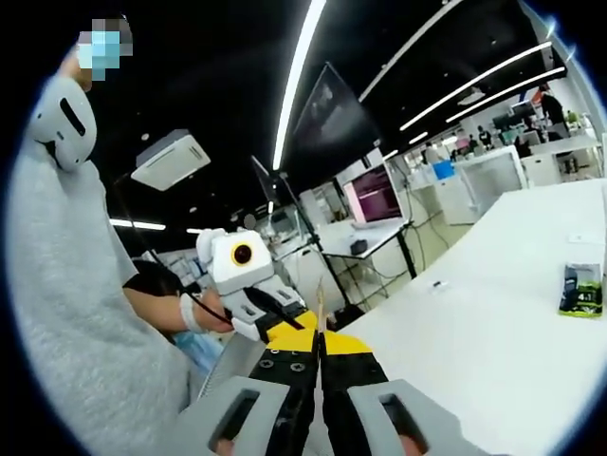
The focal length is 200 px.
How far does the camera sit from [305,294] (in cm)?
182.8

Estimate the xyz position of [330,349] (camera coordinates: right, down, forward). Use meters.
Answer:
(0.007, 0.052, 0.084)

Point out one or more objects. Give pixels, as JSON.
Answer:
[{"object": "packet", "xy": [320, 312]}]

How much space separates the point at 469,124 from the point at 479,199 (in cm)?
540.2

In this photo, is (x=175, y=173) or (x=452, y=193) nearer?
(x=175, y=173)

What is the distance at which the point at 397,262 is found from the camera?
2077 mm

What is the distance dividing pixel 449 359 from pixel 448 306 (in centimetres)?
15.1

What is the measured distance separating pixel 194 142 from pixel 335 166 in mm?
1897

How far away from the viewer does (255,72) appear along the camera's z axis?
63.10 inches

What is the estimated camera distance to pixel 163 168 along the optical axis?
5.916 feet

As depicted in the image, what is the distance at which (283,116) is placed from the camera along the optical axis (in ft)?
7.601

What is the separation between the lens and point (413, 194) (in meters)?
3.381

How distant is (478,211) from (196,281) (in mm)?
5835

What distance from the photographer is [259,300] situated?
0.714 feet

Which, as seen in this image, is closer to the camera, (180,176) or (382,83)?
(180,176)

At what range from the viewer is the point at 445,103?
12.192 feet

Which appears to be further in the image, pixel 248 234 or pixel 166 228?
pixel 166 228

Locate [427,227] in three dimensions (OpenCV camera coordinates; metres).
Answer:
(1.955, -0.184, 3.160)
